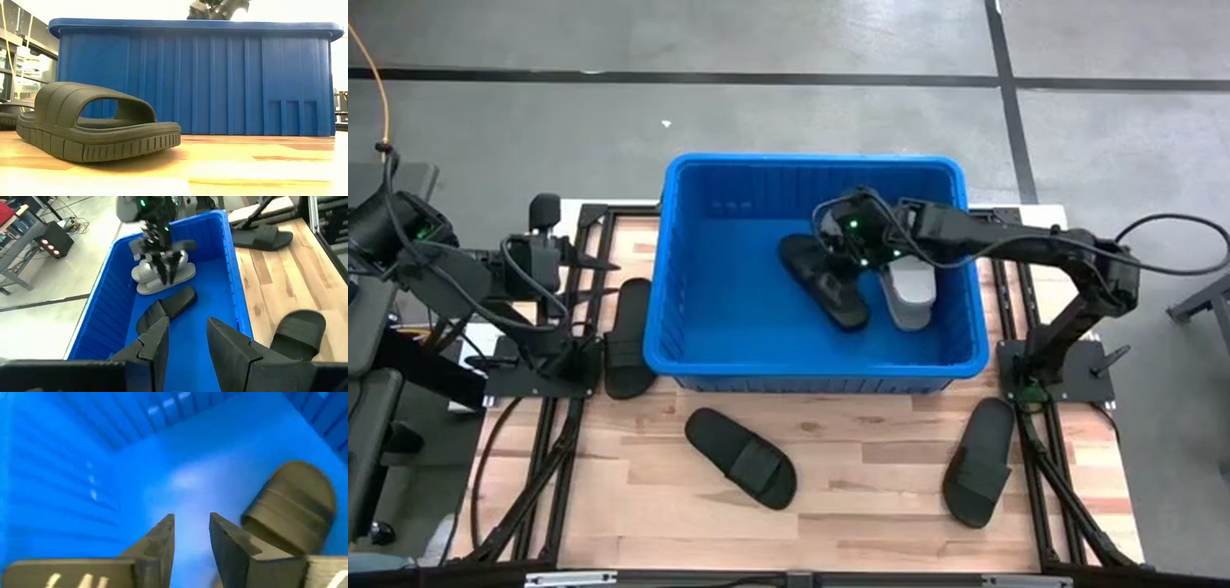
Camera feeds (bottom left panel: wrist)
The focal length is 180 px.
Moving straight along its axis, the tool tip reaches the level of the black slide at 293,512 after 0.120 meters.
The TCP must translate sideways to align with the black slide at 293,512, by 0.149 meters to the right.
